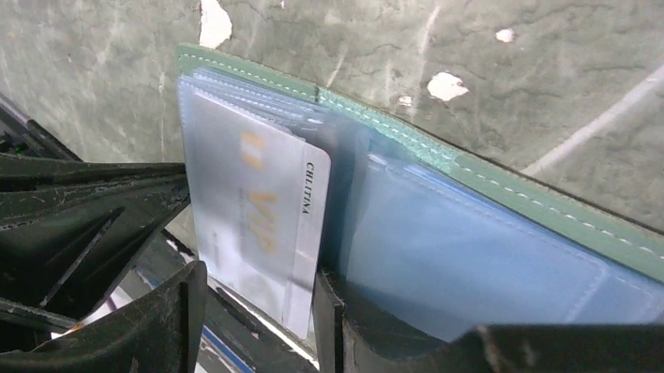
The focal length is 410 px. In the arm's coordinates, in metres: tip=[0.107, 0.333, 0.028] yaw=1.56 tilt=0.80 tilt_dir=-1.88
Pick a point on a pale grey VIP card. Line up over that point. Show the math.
Pale grey VIP card: at (257, 171)
Going straight down, the gripper lands at: (265, 267)
Gap right in the image ~ -0.002 m
Gap up in the image ~ 0.040 m
Image right, in the arm's axes = (cos(yaw), sin(yaw)) = (cos(1.56), sin(1.56)) = (0.011, 1.000)
Image up, in the arm's axes = (-sin(yaw), cos(yaw)) = (-1.000, 0.011)
Move = gap right * image right + gap up * image up = -0.002 * (0.011, 1.000) + 0.040 * (-1.000, 0.011) = (-0.040, -0.002) m
Target = tip + move = (0.107, 0.333) + (-0.040, -0.002) = (0.067, 0.331) m
Distance to move = sqrt((-0.040)**2 + (-0.002)**2) = 0.040 m
Lined up to begin with (within 0.02 m)? 0.040 >= 0.02, so no
